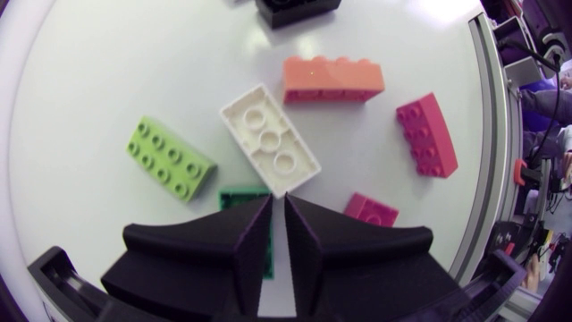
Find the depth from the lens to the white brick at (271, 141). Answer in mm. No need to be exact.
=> 118
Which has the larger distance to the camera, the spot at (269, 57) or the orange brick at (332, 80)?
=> spot at (269, 57)
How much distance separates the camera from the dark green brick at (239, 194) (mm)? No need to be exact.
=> 122
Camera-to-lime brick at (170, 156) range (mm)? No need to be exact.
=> 118
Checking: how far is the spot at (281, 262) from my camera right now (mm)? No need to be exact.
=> 135
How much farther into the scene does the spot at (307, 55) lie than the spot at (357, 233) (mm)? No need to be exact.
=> 86
